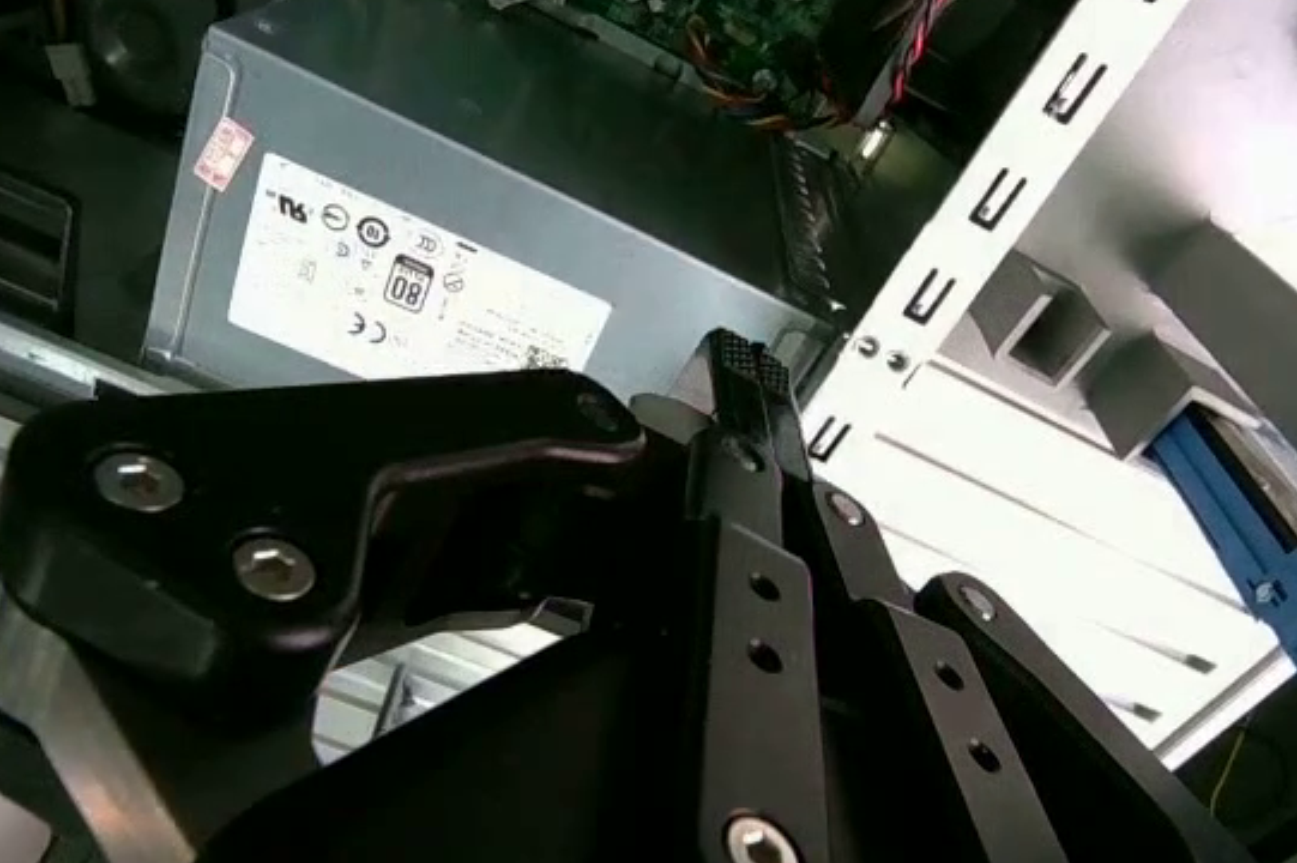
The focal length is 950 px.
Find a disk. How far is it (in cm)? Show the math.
Location: (1264, 564)
Endpoints: (1232, 579), (1289, 535)
Span in pixels = √((1289 - 1232)² + (579 - 535)²) = 72 px
Real span ≈ 2.1 cm
Depth = focal length × real span / span in pixels = 950 × 2.1 / 72 = 27.7 cm
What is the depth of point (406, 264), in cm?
20.4
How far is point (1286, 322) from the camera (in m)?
0.286
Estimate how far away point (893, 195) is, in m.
0.253
